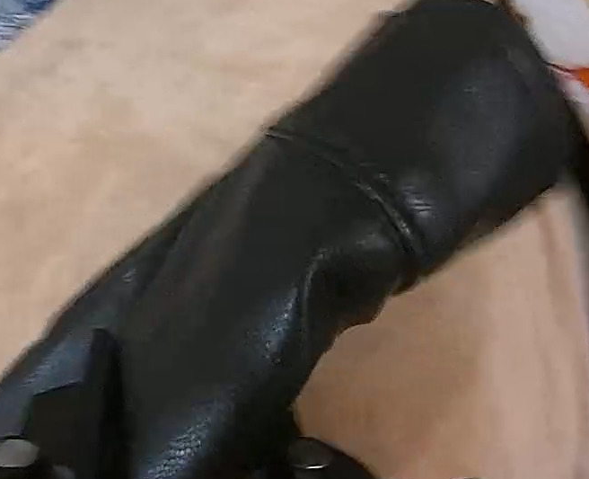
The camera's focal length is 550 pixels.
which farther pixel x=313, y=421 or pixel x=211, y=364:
pixel x=313, y=421
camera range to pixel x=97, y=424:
8.1 cm
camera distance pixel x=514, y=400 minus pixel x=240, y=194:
2.4 cm
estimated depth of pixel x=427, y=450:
13.1 cm
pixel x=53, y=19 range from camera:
50.5 cm
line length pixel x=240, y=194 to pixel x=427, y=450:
8.0 cm
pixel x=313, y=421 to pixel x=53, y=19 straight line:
52.3 cm
